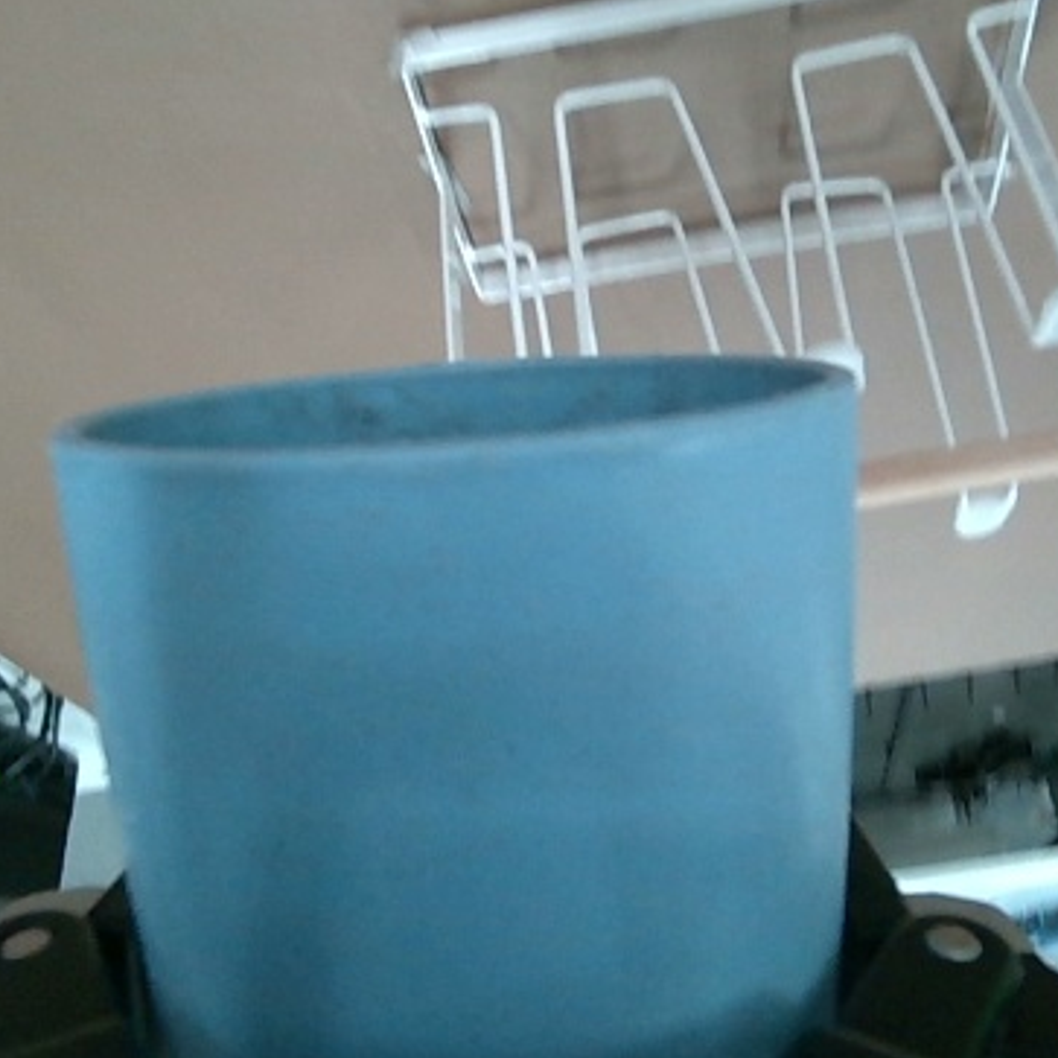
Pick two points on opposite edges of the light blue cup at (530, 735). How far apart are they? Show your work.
Real size ≈ 6.3 cm
Edge pixels: (106, 735), (849, 735)
Apparent size = 849 − 106 = 743 px
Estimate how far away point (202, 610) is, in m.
0.080
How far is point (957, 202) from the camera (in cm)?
49.0
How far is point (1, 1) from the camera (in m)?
0.372
